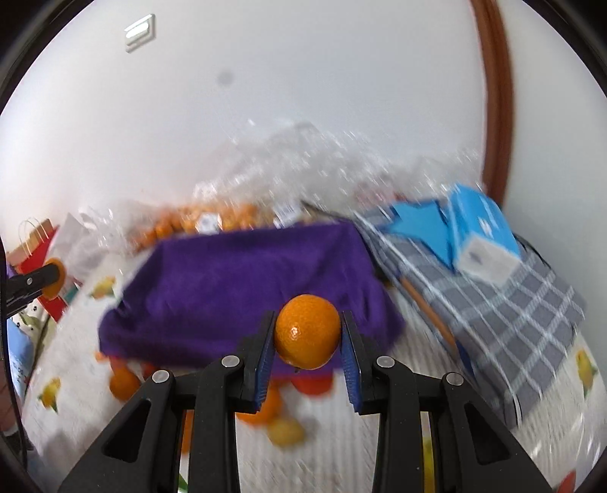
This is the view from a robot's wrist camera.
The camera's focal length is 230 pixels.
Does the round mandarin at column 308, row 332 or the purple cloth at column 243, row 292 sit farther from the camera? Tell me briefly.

The purple cloth lies farther out.

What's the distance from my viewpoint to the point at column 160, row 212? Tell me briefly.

About 43.0 centimeters from the camera.

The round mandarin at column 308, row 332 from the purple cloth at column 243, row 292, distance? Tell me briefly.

approx 20.5 centimeters

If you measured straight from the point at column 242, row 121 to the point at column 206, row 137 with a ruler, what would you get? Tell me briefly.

Around 8.5 centimeters.

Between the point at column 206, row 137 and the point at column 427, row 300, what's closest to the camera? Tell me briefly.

The closer one is the point at column 427, row 300.

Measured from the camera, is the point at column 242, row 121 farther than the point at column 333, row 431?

Yes.

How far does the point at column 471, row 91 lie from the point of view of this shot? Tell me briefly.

Depth: 33.4 centimeters.

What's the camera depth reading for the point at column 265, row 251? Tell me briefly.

The depth is 34.7 centimeters.

